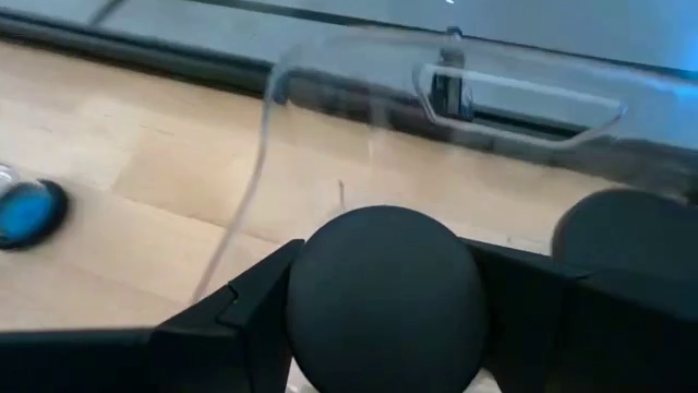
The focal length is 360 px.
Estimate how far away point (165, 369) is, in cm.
3.8
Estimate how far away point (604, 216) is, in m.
0.093
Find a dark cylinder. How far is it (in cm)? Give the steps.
Pixel: (384, 295)
Opposite edges: (287, 299), (485, 299)
Size in pixels = 485 − 287 = 198 px
True size ≈ 4.5 cm
Distance from the camera = focal length × true size ÷ size in pixels = 360 × 4.5 ÷ 198 = 8.2 cm
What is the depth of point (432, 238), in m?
0.084
